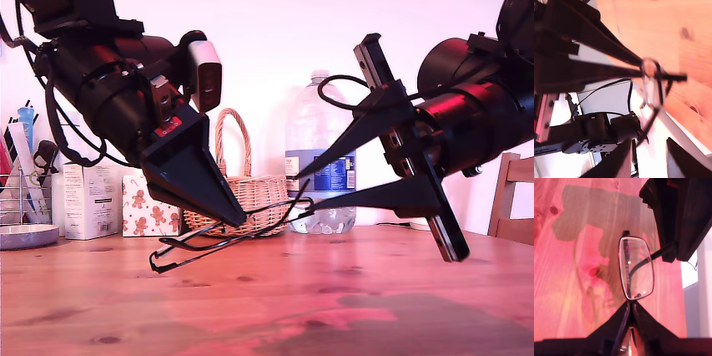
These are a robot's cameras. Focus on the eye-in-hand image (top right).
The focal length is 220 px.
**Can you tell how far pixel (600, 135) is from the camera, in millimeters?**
478

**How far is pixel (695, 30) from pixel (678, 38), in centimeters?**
4.1

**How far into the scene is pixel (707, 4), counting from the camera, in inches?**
8.7

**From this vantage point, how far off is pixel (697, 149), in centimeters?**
32.1

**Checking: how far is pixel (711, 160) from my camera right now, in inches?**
11.2

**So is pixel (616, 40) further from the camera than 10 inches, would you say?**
No

